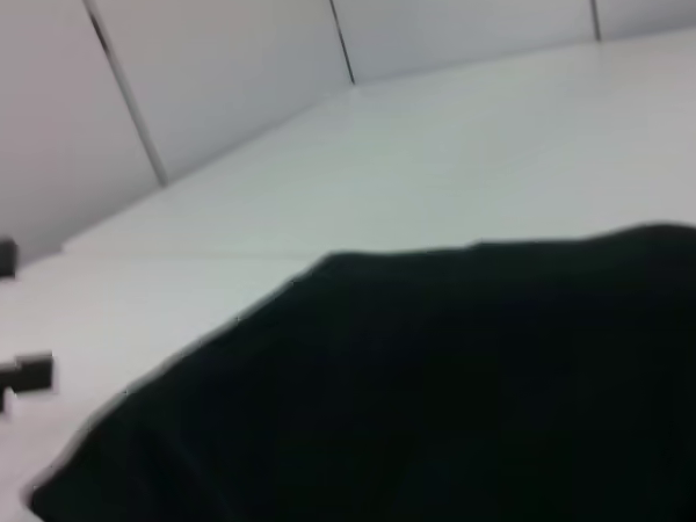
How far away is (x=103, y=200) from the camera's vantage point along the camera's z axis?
2.908ft

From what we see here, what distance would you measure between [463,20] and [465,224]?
0.619m

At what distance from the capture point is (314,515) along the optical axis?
27.0cm

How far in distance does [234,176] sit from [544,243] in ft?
1.662

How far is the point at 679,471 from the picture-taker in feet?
0.775

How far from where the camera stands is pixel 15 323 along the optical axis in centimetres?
59.9

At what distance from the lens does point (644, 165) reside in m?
0.500

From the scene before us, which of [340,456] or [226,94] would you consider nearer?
[340,456]

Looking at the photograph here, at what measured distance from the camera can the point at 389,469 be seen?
0.920ft

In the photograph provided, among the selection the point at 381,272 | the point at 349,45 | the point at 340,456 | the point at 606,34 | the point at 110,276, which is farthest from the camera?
the point at 349,45

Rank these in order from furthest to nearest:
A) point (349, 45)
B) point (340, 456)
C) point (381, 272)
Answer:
point (349, 45), point (381, 272), point (340, 456)

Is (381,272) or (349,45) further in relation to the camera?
(349,45)

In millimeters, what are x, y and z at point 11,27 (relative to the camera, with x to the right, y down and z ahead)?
(-370, -257, 785)

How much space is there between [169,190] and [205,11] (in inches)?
10.11

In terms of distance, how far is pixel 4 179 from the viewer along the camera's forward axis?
2.635ft

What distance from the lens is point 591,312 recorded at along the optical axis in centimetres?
33.8

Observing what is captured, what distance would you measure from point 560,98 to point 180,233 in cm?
41.9

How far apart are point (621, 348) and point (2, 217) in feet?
2.361

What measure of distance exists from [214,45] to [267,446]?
0.771 m

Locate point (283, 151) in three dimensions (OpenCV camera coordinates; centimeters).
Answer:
(-8.3, -14.2, 91.1)

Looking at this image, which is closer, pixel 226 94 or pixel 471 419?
pixel 471 419

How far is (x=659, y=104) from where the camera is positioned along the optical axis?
61.7 centimetres

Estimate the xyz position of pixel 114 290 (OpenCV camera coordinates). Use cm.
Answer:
(-19.8, 2.5, 60.2)
